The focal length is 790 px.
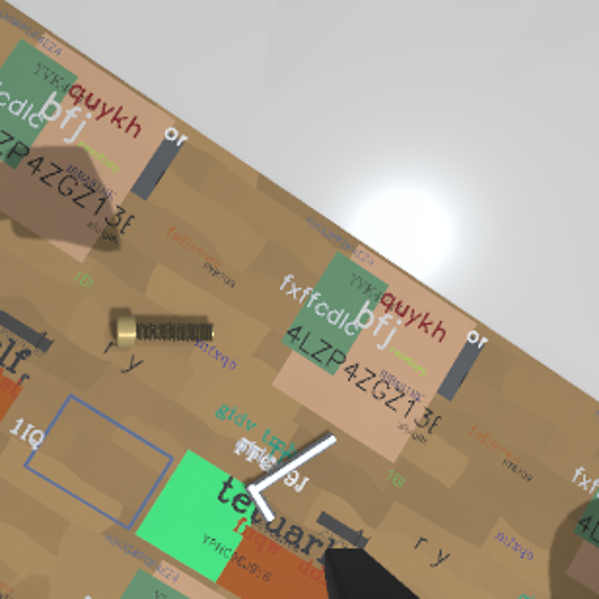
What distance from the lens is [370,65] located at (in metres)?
0.348

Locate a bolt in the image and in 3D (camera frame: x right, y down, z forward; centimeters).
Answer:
(160,331), at (-5.5, 1.3, 30.7)

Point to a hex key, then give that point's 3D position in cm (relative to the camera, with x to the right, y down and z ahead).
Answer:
(282, 471), at (-0.7, 7.0, 31.6)

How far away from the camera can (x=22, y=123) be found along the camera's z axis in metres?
0.312

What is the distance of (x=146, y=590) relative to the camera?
0.305 meters

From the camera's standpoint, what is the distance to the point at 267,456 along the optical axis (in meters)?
0.320

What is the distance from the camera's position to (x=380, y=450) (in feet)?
1.084

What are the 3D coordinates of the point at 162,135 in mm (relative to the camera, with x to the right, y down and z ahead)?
(-56, -67, 323)

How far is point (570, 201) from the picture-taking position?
0.362 m

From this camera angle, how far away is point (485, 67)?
1.177ft

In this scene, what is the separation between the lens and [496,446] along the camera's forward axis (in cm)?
34.2
